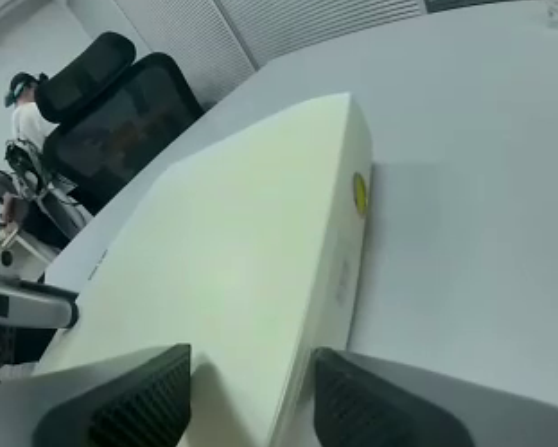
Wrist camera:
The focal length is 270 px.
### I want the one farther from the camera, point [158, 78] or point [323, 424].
When point [158, 78] and point [323, 424] are compared by camera distance, the farther is point [158, 78].

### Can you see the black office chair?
yes

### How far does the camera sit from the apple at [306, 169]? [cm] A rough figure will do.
I can't answer that: there isn't an apple in the photo.

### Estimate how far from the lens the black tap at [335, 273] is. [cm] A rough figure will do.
I don't see the black tap anywhere in the frame.

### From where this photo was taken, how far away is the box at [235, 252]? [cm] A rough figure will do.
The distance between the lens and the box at [235, 252] is 13 centimeters.

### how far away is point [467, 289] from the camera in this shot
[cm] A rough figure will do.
Point [467, 289] sits 13 centimeters from the camera.

